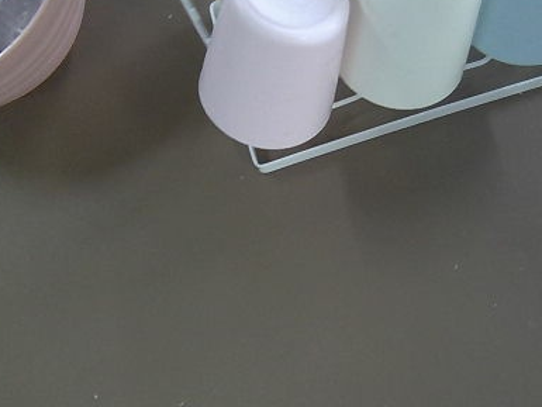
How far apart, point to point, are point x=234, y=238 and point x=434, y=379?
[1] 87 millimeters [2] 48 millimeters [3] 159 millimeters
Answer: 3
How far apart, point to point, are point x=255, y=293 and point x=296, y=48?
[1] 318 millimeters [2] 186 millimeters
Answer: 2
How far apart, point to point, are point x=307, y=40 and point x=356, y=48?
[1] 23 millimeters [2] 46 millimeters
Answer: 2
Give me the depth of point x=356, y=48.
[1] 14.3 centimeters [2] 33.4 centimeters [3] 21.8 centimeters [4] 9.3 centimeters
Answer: 2
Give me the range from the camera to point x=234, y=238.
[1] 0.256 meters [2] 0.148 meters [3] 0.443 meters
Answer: 3
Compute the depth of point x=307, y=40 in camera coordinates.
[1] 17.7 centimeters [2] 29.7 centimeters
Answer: 2
